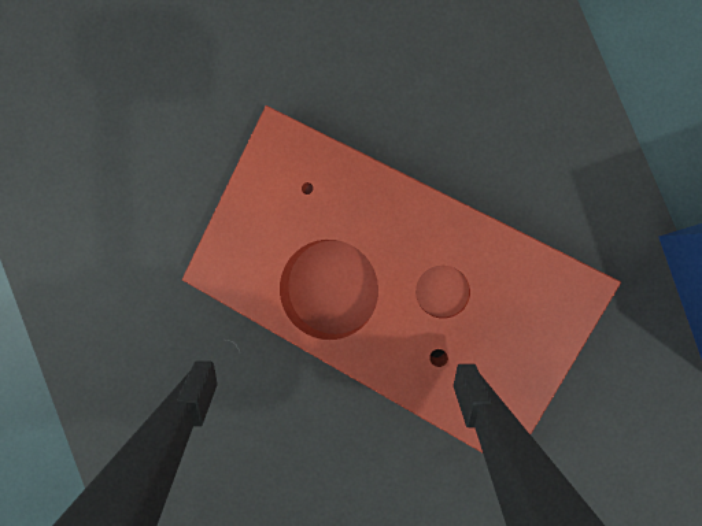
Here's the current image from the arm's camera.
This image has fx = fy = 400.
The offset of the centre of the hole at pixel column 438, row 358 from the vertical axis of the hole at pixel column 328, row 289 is 0.050 meters.
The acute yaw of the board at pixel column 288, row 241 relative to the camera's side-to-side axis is 28°.
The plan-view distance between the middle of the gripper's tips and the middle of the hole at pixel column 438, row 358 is 0.036 meters.
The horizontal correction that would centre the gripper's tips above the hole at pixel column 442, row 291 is 0.046 meters.
